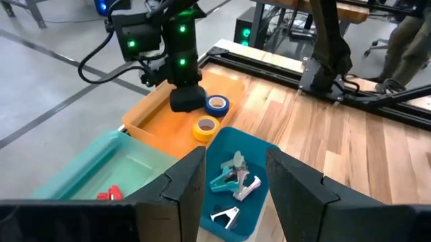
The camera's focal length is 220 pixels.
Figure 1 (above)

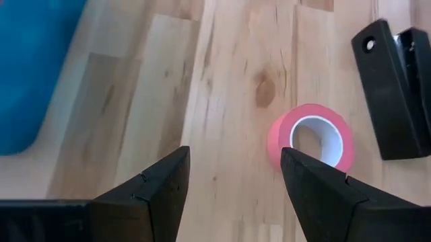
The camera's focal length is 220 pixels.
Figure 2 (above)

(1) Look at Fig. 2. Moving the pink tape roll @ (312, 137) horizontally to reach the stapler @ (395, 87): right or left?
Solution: right
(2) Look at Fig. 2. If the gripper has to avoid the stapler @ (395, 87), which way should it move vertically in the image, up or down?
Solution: down
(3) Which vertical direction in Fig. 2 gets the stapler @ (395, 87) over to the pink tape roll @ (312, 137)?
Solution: down
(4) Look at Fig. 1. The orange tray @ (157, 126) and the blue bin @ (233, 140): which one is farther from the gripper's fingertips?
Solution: the orange tray
